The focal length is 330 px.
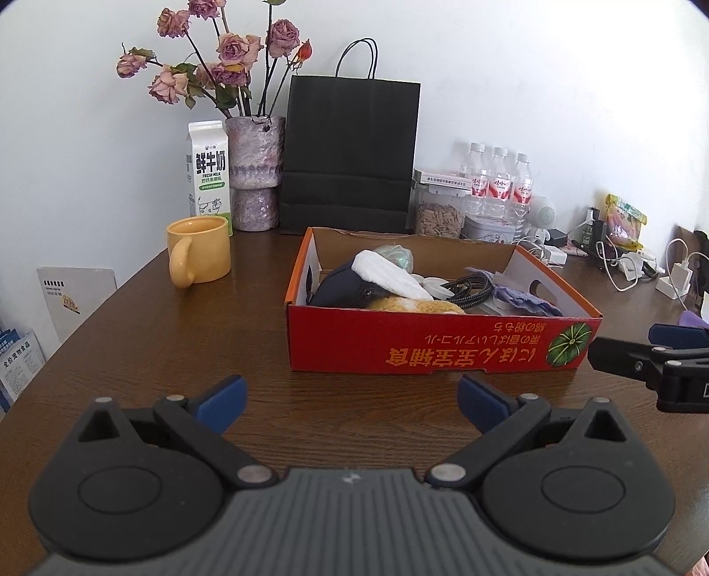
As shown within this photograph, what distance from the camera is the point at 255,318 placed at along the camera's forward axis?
377 millimetres

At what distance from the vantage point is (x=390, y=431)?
245mm

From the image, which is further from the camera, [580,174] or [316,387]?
[580,174]

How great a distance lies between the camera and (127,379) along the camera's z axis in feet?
0.855

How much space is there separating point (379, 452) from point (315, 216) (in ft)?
1.704

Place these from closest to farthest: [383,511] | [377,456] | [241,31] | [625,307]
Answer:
[383,511], [377,456], [625,307], [241,31]

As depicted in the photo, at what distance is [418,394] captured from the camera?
0.928ft

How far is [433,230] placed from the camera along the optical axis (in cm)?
66.4

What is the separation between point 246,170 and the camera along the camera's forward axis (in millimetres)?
596

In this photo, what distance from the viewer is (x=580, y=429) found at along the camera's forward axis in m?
0.067

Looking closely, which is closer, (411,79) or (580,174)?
(411,79)

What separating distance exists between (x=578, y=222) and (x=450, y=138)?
1.501 feet

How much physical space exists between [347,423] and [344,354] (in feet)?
0.207

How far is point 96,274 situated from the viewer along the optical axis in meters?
0.813

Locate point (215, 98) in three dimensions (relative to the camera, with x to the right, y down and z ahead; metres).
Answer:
(-0.268, -0.386, 0.525)

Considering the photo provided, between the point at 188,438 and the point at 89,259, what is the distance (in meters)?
1.073

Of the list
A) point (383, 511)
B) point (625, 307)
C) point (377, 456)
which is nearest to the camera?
point (383, 511)

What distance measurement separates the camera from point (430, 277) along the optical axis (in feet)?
1.656

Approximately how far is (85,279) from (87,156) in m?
0.398

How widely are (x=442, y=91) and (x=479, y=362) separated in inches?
24.90

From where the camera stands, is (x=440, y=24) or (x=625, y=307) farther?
(x=440, y=24)

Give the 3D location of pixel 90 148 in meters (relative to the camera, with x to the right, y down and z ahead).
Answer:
(-0.732, -0.413, 0.638)

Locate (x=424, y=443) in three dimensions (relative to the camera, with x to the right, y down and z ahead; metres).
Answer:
(0.056, 0.114, 0.235)
